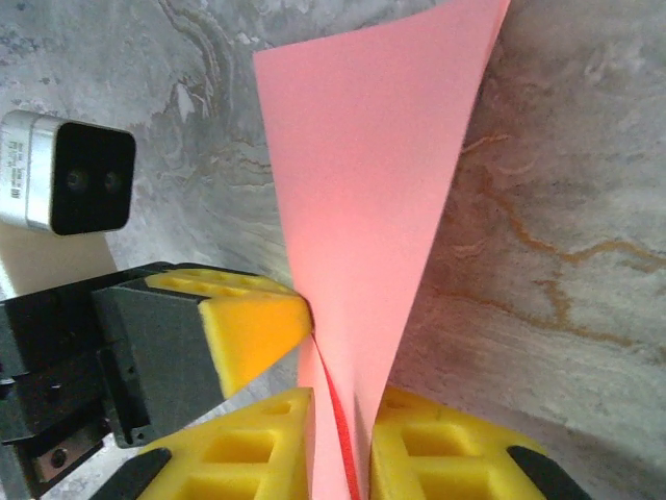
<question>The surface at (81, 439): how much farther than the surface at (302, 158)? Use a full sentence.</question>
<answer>Relative to the surface at (302, 158), the surface at (81, 439) is further back by 0.021 metres.</answer>
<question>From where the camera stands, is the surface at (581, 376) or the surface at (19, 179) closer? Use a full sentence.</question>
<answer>Checking the surface at (581, 376) against the surface at (19, 179), the one with less depth is the surface at (581, 376).</answer>
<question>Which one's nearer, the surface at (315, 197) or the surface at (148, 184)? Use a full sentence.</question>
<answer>Weighing the surface at (315, 197) against the surface at (148, 184) for camera distance, the nearer is the surface at (315, 197).</answer>
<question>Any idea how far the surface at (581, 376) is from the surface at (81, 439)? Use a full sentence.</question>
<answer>Going straight from the surface at (581, 376) to the surface at (81, 439) covers 0.162 metres.</answer>
